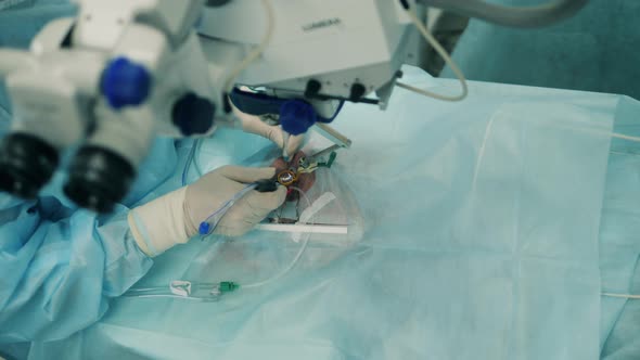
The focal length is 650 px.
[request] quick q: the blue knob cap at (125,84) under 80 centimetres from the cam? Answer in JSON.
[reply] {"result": true}
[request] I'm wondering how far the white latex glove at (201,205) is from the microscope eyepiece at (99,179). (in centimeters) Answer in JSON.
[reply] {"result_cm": 37.9}
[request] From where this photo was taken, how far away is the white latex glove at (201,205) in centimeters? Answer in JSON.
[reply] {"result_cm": 86.9}
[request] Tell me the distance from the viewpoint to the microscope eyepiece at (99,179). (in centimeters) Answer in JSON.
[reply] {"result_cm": 49.2}
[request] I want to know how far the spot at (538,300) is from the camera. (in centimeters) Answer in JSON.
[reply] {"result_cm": 82.5}
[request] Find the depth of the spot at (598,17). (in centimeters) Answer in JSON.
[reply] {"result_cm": 108.5}
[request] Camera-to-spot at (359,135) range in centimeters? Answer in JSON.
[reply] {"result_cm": 102.5}
